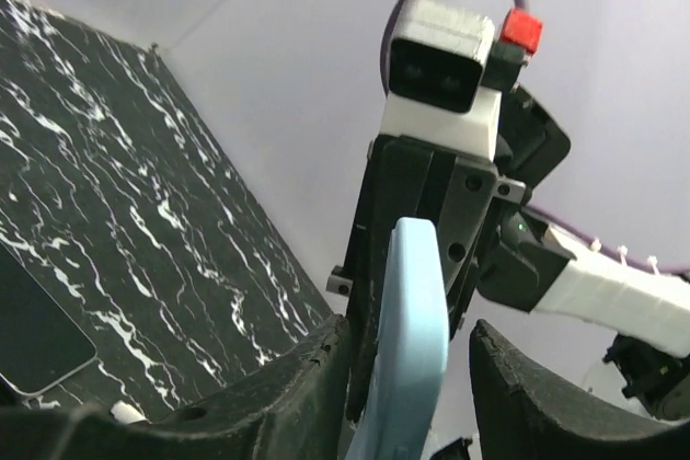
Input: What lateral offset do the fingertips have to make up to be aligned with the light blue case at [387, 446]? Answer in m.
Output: Estimate: 0.004 m left.
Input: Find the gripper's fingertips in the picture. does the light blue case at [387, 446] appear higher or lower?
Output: The light blue case at [387, 446] is lower in the picture.
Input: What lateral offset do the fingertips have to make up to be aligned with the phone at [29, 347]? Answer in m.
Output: Estimate: 0.260 m left.
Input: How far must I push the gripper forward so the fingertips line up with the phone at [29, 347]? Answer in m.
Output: About 0.079 m along the axis.
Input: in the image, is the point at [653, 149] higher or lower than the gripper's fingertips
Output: In the image, the point at [653, 149] appears higher than the gripper's fingertips.
